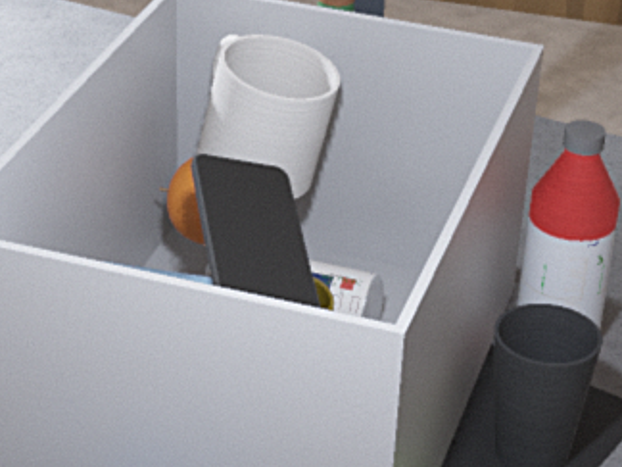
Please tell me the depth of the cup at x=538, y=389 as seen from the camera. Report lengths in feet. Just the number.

4

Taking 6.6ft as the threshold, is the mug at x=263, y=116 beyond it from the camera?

nope

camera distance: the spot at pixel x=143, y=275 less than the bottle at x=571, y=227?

yep

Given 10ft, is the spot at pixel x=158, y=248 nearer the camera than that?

yep

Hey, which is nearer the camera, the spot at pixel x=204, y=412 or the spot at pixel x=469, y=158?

spot at pixel x=204, y=412

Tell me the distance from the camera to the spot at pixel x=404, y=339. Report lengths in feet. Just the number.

3

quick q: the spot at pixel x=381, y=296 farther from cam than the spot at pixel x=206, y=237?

yep

